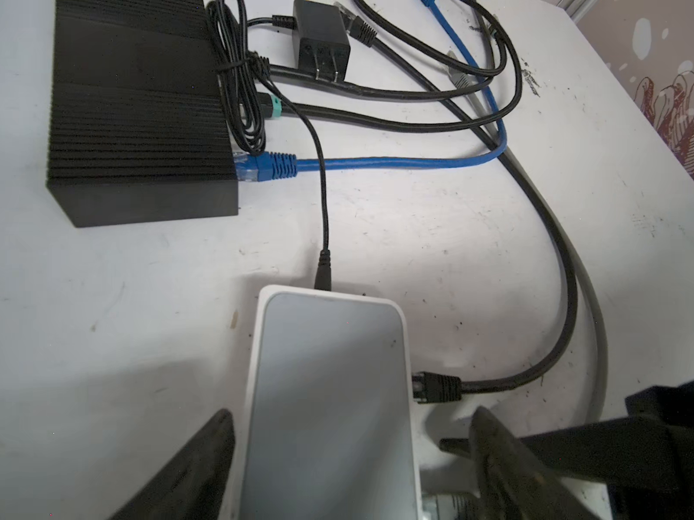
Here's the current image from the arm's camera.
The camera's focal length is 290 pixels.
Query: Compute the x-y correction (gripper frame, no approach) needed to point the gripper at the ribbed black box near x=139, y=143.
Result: left: 3.4 in and up: 2.8 in
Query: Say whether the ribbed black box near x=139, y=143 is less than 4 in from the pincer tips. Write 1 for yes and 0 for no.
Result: 0
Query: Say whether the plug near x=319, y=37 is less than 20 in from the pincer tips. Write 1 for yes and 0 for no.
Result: 1
